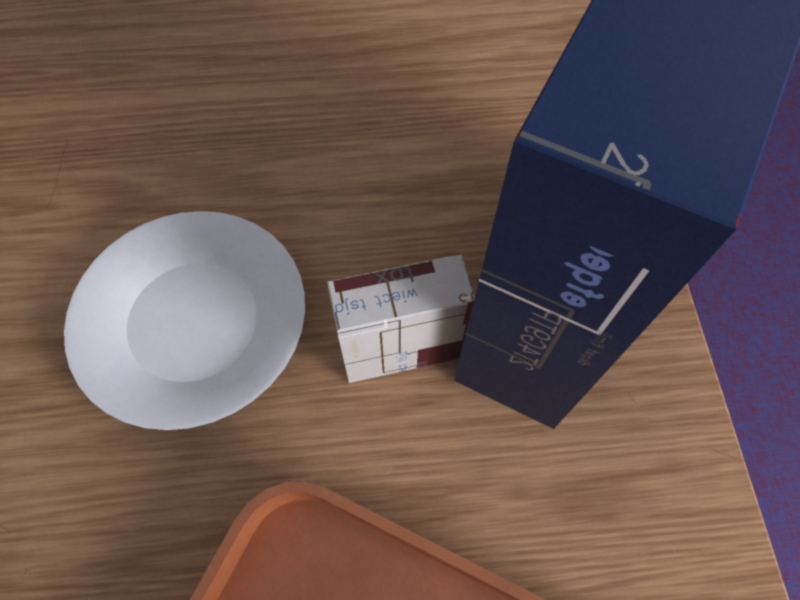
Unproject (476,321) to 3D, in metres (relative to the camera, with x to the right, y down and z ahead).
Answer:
(0.035, 0.010, 0.291)

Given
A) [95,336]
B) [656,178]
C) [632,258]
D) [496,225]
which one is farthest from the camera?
[95,336]

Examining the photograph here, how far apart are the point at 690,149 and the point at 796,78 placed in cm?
145.6

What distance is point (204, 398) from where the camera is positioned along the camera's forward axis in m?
0.360

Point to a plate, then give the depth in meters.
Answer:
[184, 320], 0.388 meters

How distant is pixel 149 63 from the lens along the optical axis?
1.584 feet

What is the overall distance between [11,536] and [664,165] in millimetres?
364

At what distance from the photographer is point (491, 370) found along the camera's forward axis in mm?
333

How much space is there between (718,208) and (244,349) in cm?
28.2

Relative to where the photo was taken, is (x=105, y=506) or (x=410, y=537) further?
(x=105, y=506)

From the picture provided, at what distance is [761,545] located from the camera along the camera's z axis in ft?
1.107

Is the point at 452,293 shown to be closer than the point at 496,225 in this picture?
No

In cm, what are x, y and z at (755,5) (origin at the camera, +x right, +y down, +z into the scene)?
(11.2, -9.3, 20.0)

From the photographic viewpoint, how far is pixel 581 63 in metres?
0.190

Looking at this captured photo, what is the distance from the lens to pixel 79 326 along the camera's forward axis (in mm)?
375

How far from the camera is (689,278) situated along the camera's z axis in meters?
0.192

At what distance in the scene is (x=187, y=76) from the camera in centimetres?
47.7

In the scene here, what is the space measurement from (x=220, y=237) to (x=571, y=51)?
0.272m
